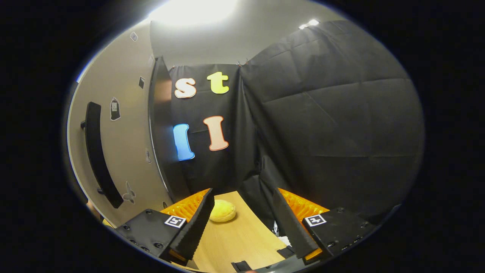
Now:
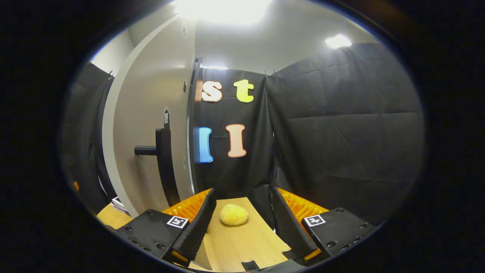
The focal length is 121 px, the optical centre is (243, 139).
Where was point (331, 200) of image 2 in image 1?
[327, 184]
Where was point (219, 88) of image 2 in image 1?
[193, 84]
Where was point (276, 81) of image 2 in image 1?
[250, 68]
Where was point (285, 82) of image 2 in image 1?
[258, 68]
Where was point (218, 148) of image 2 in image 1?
[198, 143]
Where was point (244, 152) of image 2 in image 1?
[226, 144]
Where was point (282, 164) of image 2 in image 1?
[268, 151]
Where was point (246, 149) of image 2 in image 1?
[227, 141]
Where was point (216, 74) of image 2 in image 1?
[188, 71]
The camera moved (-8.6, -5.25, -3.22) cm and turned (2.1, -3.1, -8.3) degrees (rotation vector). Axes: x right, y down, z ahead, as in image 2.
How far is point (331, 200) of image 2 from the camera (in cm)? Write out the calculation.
Same point in image 1: (327, 184)
Lens distortion: too large to triangulate
Depth by eye ≈ 42.9 cm
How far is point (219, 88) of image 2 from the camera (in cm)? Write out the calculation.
Same point in image 1: (193, 84)
Lens distortion: too large to triangulate
Depth by eye ≈ 85.7 cm
